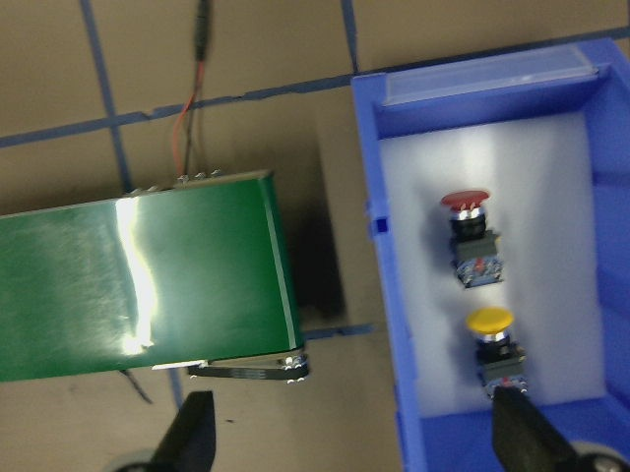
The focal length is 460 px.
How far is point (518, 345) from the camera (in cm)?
40.3
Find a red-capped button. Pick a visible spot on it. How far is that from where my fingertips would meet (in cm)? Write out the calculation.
Where the fingertips would meet: pixel (350, 400), depth: about 16.0 cm
Red-capped button: pixel (469, 199), depth: about 36.6 cm
Forward = object depth - fingertip depth = 36.6 - 16.0 = 20.6 cm
Right of the fingertips: about 11.0 cm
Down from the fingertips: about -8.7 cm
Distance = sqrt(forward^2 + right^2 + down^2) = sqrt(20.6^2 + 11.0^2 + (-8.7)^2) = 24.9 cm
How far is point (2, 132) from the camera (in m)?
0.45
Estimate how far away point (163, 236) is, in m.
0.39
